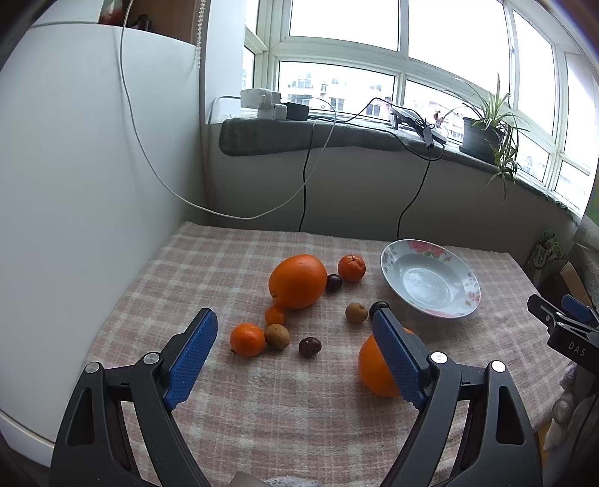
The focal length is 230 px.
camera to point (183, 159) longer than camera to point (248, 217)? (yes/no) no
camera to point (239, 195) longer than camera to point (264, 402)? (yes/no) yes
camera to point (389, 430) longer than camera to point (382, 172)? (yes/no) no
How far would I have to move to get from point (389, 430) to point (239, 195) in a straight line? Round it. 0.55 meters
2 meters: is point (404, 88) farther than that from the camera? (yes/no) no
